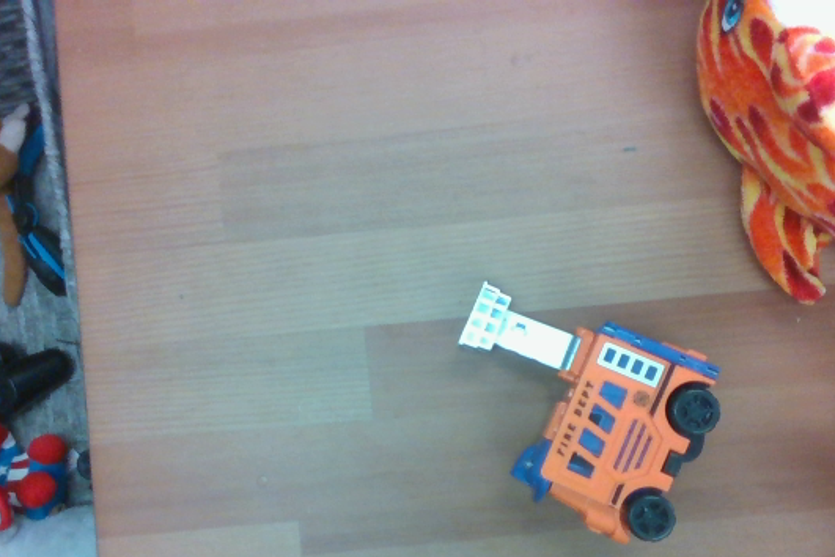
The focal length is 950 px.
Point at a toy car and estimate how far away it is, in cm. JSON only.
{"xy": [637, 409], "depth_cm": 34.5}
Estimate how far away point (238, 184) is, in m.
0.39
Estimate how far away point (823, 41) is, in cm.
29.8
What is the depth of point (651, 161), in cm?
38.6
